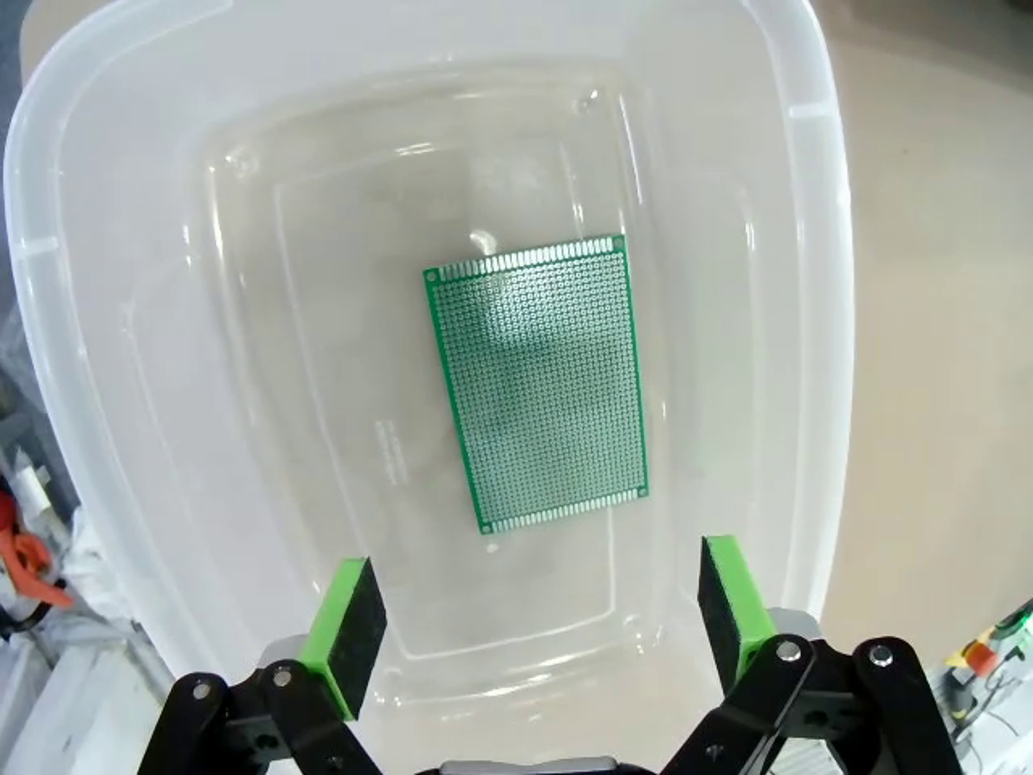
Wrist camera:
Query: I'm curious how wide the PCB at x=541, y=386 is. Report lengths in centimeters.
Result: roughly 8.0 cm
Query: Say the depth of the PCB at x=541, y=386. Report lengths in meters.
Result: It's about 0.242 m away.
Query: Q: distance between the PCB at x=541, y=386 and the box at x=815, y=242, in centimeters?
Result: It's about 12.9 cm.
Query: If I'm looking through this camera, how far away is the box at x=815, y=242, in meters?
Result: Estimated at 0.140 m.
